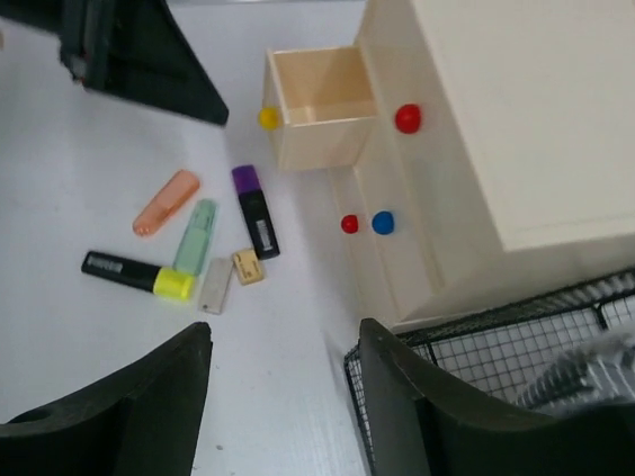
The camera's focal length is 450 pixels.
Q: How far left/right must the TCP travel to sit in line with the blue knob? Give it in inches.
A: 2.8 in right
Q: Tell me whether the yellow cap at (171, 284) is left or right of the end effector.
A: left
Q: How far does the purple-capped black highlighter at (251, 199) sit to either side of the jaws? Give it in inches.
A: 1.7 in left
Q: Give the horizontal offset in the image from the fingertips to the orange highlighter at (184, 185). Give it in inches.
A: 4.5 in left
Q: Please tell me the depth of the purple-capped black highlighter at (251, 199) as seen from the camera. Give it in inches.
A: 18.1 in
